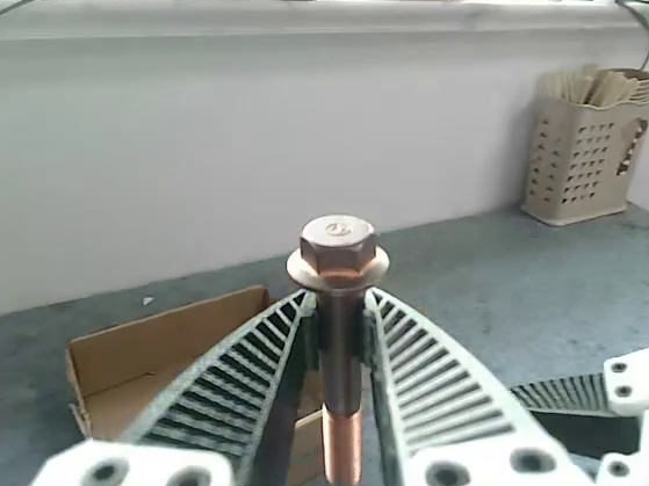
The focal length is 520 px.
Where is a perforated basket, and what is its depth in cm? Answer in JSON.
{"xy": [585, 146], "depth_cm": 63.5}
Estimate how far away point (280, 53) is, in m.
0.496
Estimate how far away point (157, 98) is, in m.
0.462
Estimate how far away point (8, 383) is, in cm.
40.4
